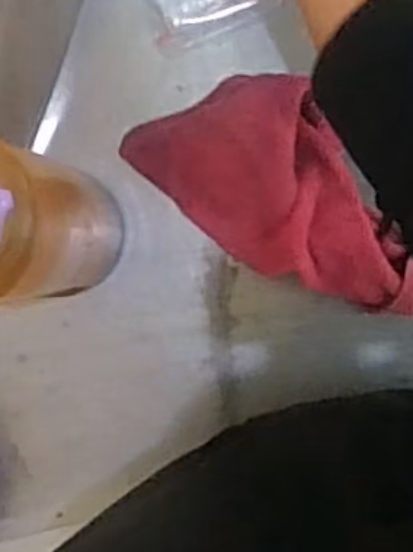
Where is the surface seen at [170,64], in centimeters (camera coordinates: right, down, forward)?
(-2.2, -13.7, 56.3)

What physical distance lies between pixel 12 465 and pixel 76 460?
0.140 ft

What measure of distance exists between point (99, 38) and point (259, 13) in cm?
10.6

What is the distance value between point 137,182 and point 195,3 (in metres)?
0.120

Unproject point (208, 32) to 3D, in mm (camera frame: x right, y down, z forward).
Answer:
(2, -157, 558)

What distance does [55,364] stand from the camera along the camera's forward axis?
1.907 ft

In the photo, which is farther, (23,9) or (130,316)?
(130,316)

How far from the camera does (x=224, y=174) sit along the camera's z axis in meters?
0.525

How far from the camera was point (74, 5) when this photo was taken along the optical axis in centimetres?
57.1

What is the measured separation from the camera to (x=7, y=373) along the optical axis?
0.586 meters

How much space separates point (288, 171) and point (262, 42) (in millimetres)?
112

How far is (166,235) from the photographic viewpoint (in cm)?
57.0

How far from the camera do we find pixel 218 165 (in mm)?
524

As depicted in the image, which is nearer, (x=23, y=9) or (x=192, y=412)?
(x=23, y=9)

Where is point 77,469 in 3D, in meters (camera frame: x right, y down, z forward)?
(-0.082, 0.126, 0.579)

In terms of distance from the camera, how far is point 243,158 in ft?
1.690

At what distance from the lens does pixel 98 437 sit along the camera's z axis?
1.894ft

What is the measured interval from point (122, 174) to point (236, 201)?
3.45 inches

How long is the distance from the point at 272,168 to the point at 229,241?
0.190ft

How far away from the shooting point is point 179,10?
55.0 cm
